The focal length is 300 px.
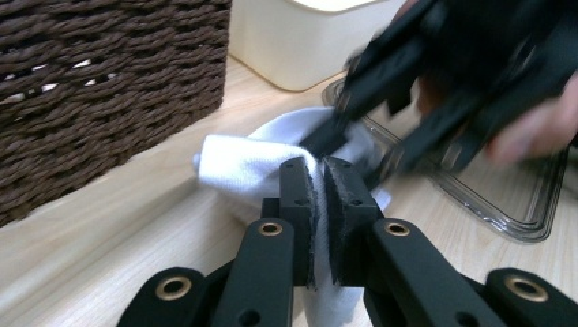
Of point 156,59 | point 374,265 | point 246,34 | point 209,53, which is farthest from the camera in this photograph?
point 246,34

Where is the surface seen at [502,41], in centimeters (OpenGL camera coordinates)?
(9.0, 5.2, -12.4)

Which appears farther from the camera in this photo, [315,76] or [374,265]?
[315,76]

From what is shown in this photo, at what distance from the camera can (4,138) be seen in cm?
12.0

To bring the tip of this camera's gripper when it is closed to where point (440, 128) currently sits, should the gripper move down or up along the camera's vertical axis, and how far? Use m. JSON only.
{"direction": "up", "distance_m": 0.023}

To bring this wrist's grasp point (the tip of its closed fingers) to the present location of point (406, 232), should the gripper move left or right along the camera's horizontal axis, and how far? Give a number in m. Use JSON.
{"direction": "right", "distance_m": 0.017}

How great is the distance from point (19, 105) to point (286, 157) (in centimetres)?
10.6

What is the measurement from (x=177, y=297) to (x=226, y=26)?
0.17m

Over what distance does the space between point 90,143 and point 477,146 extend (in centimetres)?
18.3

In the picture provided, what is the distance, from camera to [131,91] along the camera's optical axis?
0.15 m

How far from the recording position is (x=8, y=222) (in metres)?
0.14

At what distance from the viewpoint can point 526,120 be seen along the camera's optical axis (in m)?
0.12

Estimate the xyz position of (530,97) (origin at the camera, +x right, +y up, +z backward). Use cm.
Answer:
(9.6, 2.6, -11.6)

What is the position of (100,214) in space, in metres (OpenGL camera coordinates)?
(-0.097, -0.026, -0.152)

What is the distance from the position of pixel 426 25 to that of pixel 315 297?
0.14m

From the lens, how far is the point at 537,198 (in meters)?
0.24

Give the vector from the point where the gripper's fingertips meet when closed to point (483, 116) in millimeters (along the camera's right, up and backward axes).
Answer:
(73, 28, -11)

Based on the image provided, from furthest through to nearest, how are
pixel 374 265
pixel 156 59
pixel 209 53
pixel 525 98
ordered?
pixel 209 53
pixel 156 59
pixel 525 98
pixel 374 265

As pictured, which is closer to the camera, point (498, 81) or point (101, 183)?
point (498, 81)

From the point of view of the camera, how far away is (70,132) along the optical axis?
138 mm

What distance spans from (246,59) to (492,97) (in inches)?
7.76

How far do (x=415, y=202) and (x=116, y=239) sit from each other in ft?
0.61

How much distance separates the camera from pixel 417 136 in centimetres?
13.7

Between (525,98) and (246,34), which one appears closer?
(525,98)

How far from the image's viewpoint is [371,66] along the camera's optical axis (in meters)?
0.16

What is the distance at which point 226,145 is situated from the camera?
0.350ft

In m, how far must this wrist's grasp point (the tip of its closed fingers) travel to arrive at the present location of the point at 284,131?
0.07
